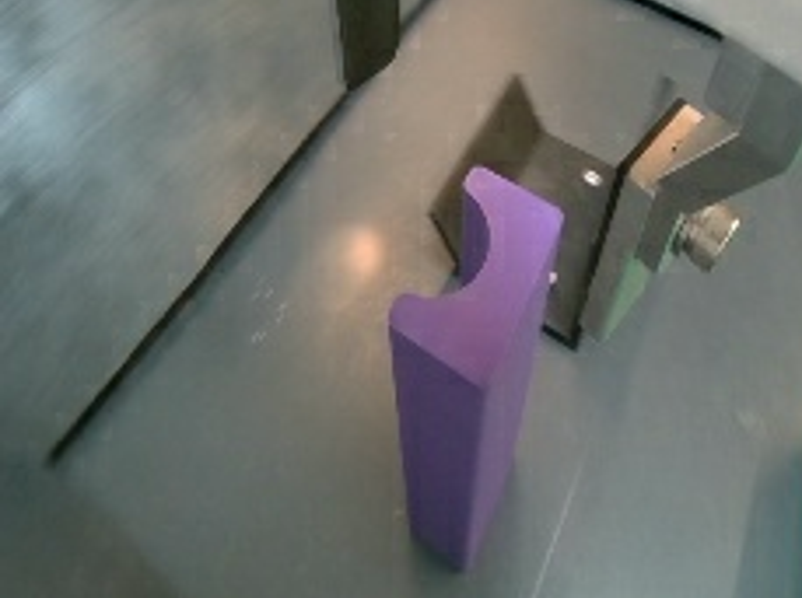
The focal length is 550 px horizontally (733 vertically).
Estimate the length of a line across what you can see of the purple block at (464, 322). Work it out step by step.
Real span ≈ 15.3 cm
Edge pixels: (421, 538), (495, 175)
Span in pixels = √((495 - 421)² + (538 - 175)²) = 370 px
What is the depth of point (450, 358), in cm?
16.2
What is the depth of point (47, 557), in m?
0.25
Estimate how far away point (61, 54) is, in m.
0.32
